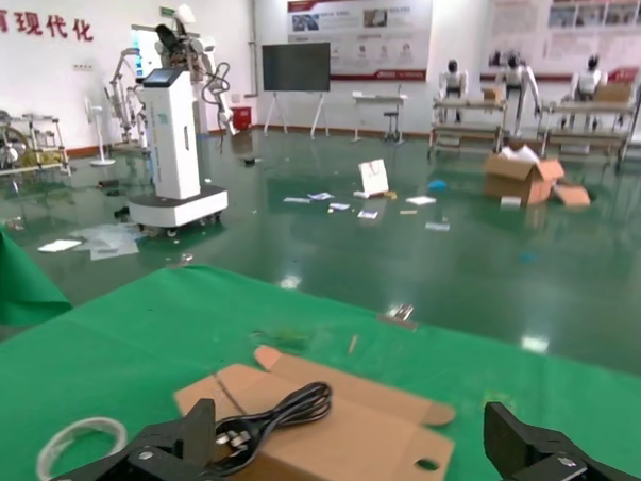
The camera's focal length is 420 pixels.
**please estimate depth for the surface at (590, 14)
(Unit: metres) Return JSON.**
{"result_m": 6.190}

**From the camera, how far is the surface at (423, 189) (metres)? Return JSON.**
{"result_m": 4.594}

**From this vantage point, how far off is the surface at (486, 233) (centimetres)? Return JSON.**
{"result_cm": 339.2}

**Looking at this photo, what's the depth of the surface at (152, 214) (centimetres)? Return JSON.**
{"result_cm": 303.8}

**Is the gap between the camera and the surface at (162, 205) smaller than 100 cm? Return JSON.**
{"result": false}

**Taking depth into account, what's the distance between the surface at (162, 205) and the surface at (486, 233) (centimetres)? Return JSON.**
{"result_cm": 254.1}

